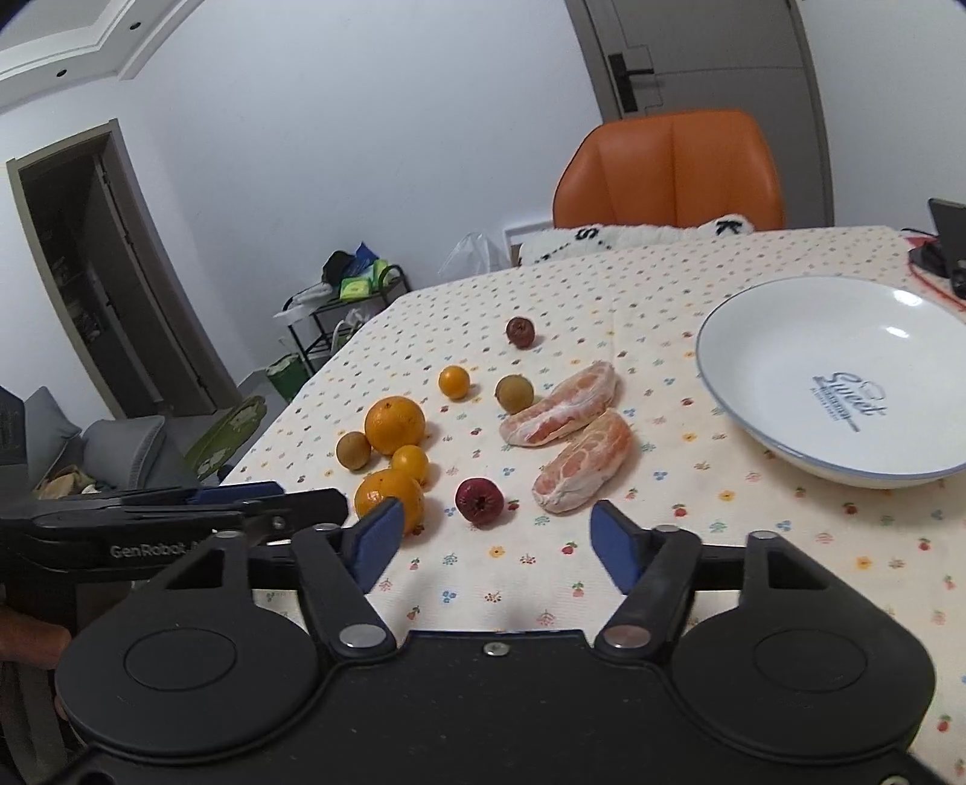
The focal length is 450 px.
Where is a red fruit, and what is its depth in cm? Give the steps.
Position in the image: (477, 494)
Endpoints: (462, 482), (497, 517)
Span in pixels = √((497 − 462)² + (517 − 482)²) = 49 px
Real span ≈ 2.5 cm
Depth = focal length × real span / span in pixels = 450 × 2.5 / 49 = 23.0 cm
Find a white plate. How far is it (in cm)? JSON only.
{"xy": [846, 374], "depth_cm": 22.0}
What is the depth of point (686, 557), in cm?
8.1
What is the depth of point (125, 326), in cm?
235.3
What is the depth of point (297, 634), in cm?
5.3
